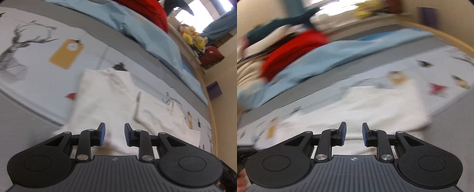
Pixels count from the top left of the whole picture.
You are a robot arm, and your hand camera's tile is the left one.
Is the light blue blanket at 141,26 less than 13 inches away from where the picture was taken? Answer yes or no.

no

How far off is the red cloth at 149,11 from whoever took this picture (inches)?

The distance between the lens and the red cloth at 149,11 is 16.7 inches.

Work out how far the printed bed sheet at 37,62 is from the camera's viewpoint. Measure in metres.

Measured from the camera, the printed bed sheet at 37,62 is 0.205 metres away.

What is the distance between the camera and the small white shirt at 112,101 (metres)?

The depth of the small white shirt at 112,101 is 0.273 metres.

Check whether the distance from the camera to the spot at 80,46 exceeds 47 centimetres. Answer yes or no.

no

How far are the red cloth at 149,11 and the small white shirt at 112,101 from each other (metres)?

Measured in 3D, the distance from the red cloth at 149,11 to the small white shirt at 112,101 is 0.525 metres.

